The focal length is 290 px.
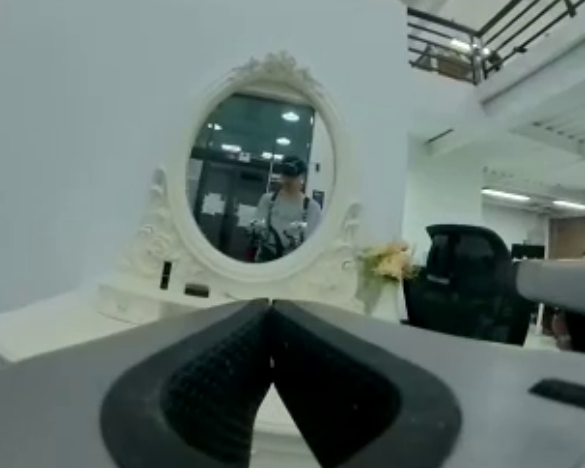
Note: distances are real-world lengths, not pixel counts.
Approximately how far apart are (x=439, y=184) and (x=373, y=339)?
437.5 centimetres

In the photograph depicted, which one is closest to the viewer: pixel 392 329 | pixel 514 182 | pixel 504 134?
pixel 392 329

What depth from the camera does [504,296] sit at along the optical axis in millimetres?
720

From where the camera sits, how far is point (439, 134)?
3.456 meters

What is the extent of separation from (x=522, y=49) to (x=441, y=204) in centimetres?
223.5

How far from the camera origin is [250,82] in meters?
0.827

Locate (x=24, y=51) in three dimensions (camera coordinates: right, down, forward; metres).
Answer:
(-1.045, -0.640, 0.711)

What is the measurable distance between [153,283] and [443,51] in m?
3.851

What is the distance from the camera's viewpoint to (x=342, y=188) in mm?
878

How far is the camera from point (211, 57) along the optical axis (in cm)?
80.8

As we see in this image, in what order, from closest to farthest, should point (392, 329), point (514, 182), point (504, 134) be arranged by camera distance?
1. point (392, 329)
2. point (504, 134)
3. point (514, 182)

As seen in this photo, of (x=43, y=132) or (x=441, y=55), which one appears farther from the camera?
(x=441, y=55)

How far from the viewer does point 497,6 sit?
321.8cm

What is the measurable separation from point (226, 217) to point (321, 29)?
2.403ft

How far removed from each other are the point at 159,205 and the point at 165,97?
13.71 inches

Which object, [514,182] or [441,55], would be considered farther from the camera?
[514,182]

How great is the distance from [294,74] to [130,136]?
0.561 meters

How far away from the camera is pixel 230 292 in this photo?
32.77 inches

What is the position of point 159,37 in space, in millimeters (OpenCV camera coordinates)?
(-458, -651, 781)

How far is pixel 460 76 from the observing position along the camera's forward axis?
2902 millimetres

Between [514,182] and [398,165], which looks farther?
[514,182]

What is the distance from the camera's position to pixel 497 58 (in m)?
2.844

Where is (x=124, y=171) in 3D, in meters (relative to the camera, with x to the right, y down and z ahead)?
(-0.516, -0.174, 0.799)
